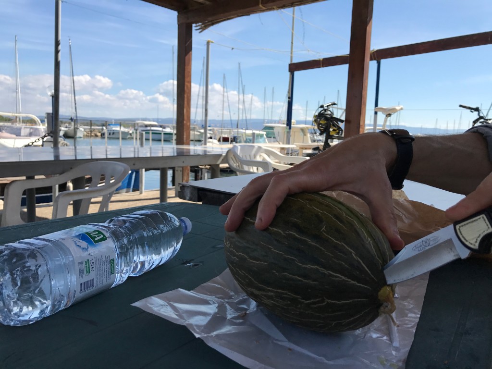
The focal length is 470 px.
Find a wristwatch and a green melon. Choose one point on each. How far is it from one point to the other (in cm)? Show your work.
Wristwatch: at (401, 156), depth ≈ 63.6 cm
Green melon: at (313, 264), depth ≈ 46.5 cm
Gap across the image ≈ 18.3 cm
Depth gap = 63.6 - 46.5 = 17.1 cm
Distance = √(gap across the image² + depth gap²) = √(18.3² + 17.1²) = 25.0 cm
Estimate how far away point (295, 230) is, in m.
0.478
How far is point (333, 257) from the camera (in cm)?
46.8
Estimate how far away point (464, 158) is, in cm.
69.1
